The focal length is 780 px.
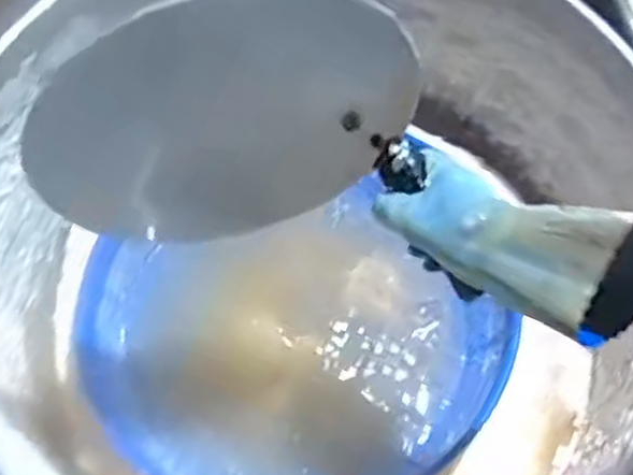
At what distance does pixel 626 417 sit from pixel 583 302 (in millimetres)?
313

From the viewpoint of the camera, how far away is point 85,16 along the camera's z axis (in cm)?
93.3

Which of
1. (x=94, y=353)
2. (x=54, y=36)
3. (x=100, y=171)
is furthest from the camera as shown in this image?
(x=94, y=353)

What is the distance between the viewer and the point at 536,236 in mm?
595

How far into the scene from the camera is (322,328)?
107.2 centimetres

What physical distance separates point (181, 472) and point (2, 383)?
24.9 centimetres

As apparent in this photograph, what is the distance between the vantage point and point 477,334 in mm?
1029

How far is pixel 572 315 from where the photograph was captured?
0.57 m

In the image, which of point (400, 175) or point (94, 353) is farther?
point (94, 353)

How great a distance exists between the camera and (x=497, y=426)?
41.02 inches

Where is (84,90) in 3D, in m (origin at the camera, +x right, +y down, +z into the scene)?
(-0.191, -0.118, 0.661)

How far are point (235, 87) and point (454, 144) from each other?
0.57 m

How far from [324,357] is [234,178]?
393 mm

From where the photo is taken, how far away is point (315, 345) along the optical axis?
1.06m

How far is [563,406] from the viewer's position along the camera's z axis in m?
1.03

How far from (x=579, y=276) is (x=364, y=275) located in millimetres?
552

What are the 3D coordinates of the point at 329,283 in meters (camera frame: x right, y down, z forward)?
(0.018, 0.067, 1.109)

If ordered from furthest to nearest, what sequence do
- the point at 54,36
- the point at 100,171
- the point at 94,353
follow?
1. the point at 94,353
2. the point at 54,36
3. the point at 100,171

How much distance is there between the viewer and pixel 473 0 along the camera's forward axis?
38.93 inches

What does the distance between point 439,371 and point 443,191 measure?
420 mm

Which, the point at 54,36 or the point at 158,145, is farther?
the point at 54,36

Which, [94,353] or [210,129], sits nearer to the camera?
[210,129]

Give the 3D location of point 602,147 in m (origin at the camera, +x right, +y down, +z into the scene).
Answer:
(0.351, -0.107, 0.979)
